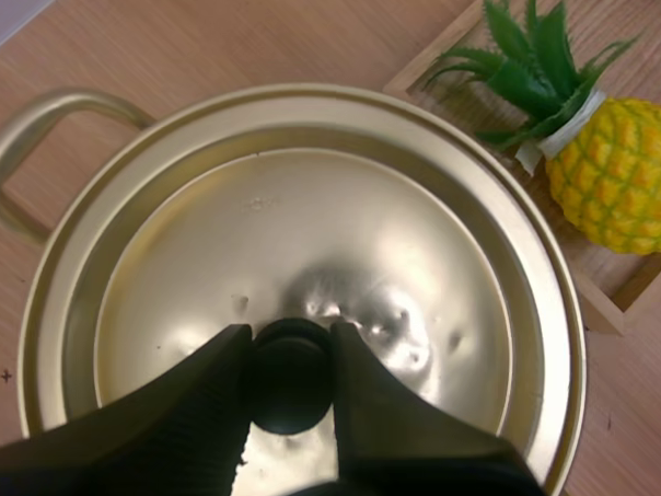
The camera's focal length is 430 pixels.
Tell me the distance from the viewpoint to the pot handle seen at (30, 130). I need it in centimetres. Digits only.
11.8
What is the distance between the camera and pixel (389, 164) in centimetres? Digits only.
14.3
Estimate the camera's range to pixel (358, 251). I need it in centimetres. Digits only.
14.4
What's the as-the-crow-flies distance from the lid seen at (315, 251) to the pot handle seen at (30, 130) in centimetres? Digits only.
8.8
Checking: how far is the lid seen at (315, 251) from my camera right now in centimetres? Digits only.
14.4
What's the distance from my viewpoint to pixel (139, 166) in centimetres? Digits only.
13.5
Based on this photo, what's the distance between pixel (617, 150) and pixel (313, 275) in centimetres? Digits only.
12.5
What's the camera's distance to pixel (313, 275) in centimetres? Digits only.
14.4
